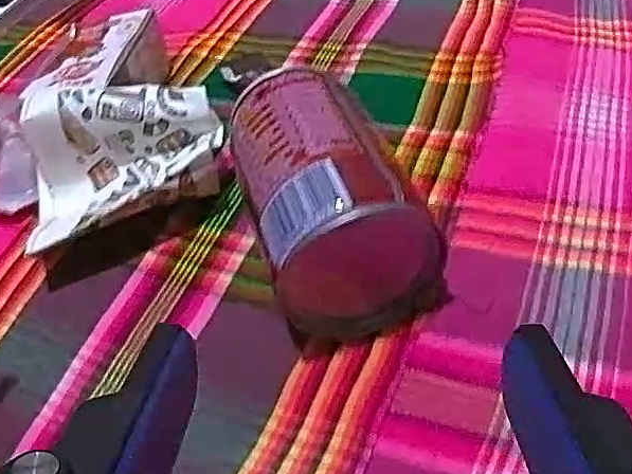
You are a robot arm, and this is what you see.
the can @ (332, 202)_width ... 4.4 cm
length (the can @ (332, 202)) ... 9.4 cm
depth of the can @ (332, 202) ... 17.1 cm
